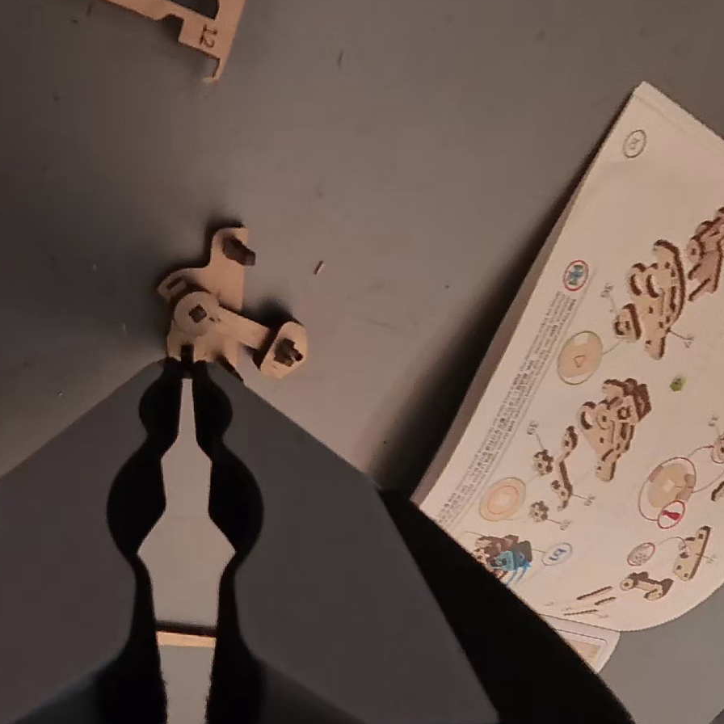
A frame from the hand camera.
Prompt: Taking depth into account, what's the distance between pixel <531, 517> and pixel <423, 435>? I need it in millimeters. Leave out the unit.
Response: 42

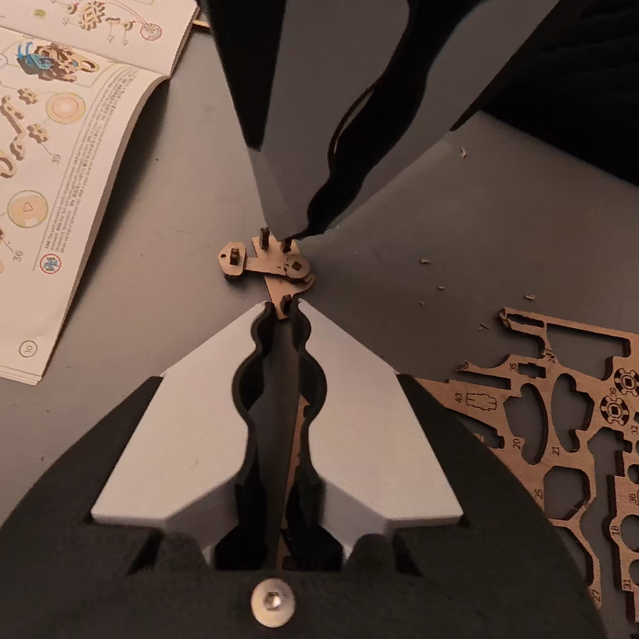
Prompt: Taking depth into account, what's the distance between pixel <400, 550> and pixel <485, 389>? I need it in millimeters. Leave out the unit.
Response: 114

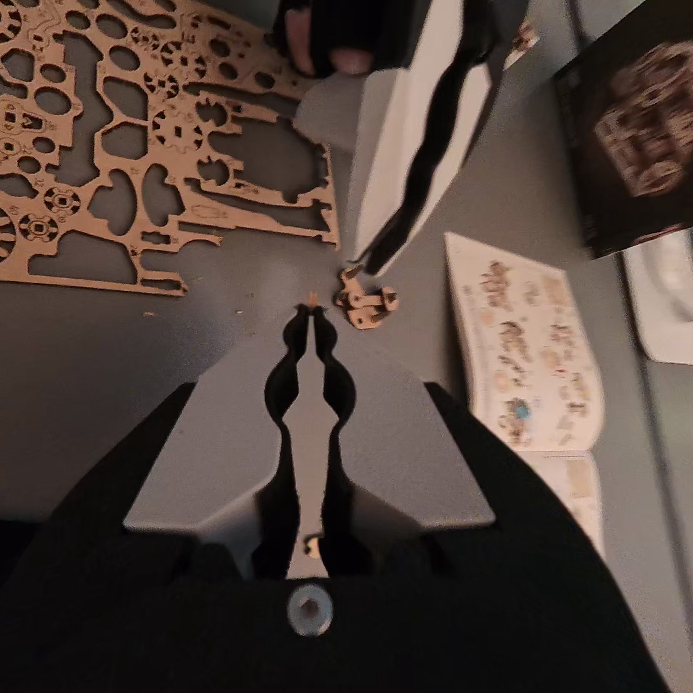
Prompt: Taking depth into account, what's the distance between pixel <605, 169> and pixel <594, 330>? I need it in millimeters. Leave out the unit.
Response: 147

